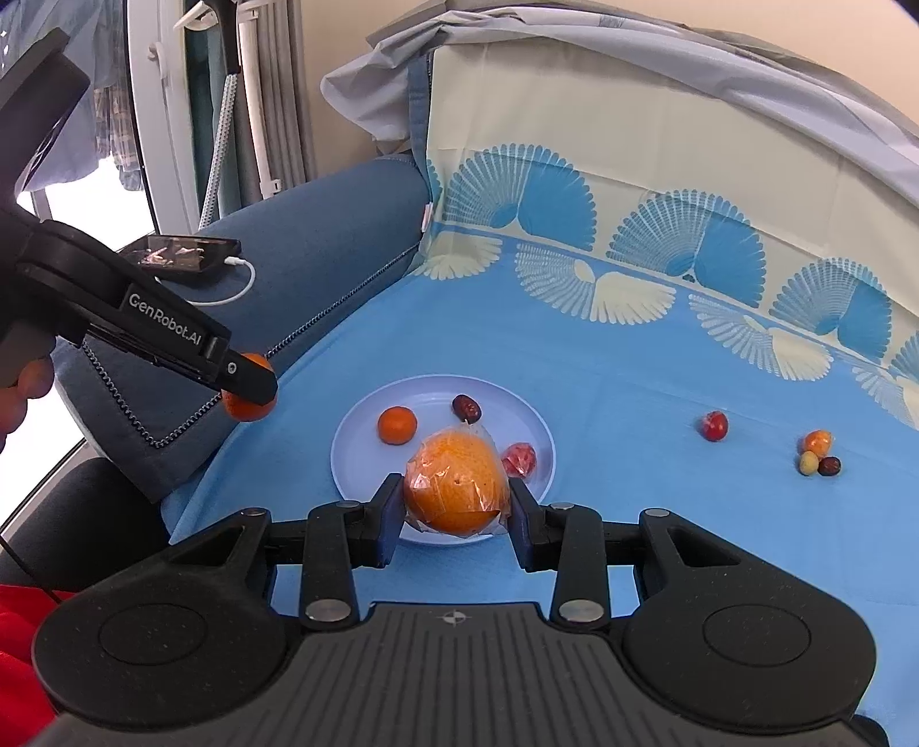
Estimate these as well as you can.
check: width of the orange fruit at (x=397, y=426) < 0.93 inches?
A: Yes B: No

B: No

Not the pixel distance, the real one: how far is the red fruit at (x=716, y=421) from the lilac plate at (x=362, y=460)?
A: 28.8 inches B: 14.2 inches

B: 14.2 inches

